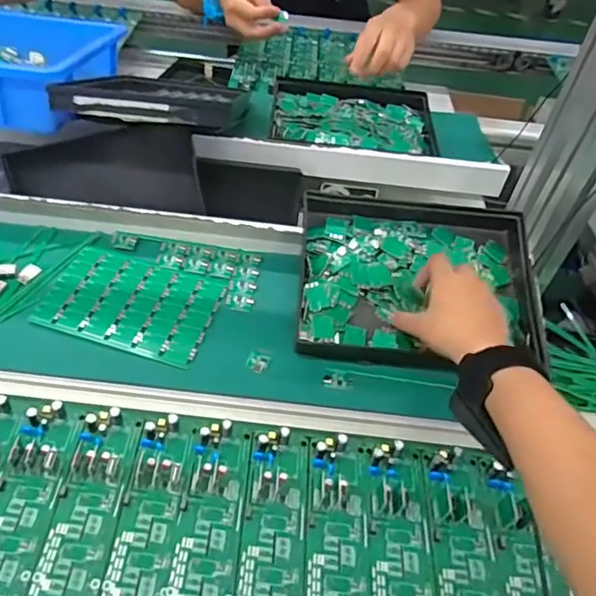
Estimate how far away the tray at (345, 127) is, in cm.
80.7
